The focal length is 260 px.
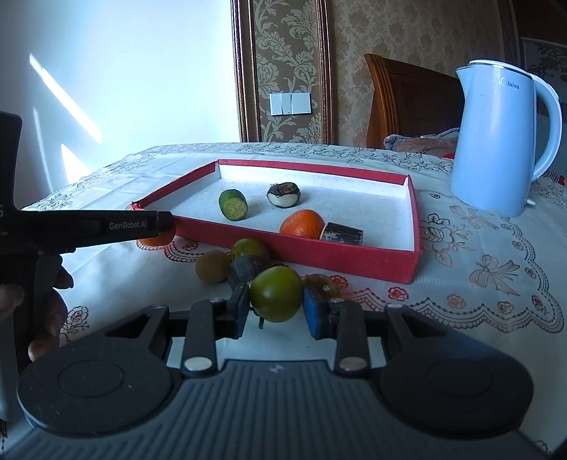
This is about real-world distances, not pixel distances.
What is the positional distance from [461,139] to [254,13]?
2.940ft

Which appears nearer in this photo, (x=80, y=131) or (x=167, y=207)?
(x=167, y=207)

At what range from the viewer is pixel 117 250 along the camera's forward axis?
0.897ft

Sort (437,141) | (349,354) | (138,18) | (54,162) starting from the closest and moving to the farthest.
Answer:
1. (349,354)
2. (138,18)
3. (54,162)
4. (437,141)

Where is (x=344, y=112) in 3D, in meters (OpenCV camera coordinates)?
(0.331, -0.530, 1.150)

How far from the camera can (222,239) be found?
260 mm

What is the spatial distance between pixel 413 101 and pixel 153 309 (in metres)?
1.452

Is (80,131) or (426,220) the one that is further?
(80,131)

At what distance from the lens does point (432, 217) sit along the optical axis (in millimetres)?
299

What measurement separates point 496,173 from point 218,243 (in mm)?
398

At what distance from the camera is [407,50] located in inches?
43.77

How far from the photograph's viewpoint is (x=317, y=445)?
0.110 feet

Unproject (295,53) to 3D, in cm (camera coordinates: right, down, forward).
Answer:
(8.1, -69.0, 91.1)

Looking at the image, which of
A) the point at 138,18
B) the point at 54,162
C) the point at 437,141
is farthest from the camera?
the point at 437,141

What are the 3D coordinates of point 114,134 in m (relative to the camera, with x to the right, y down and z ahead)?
(-0.644, -0.357, 0.875)

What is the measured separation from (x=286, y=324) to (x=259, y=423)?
14.4cm

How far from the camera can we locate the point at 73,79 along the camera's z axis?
0.703m

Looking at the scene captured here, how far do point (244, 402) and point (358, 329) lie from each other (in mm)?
42

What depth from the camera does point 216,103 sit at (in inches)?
36.93

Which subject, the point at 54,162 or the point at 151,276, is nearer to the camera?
the point at 151,276

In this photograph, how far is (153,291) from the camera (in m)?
0.214

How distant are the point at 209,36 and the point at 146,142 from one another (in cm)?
49.4

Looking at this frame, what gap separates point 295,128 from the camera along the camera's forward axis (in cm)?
105.4
